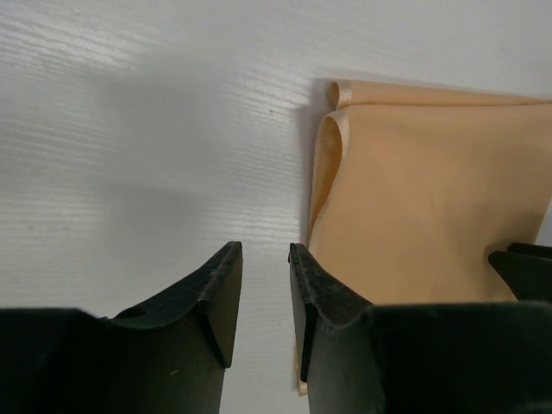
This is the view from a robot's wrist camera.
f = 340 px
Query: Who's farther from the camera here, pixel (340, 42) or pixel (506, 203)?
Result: It's pixel (506, 203).
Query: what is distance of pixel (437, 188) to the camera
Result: Somewhere near 266 millimetres.
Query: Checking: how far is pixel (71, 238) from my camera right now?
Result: It's 185 millimetres away.
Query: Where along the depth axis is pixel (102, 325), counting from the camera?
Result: 39 millimetres or so.
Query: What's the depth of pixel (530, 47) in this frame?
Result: Looks like 256 millimetres.
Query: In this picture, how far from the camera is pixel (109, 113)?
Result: 173 millimetres from the camera.
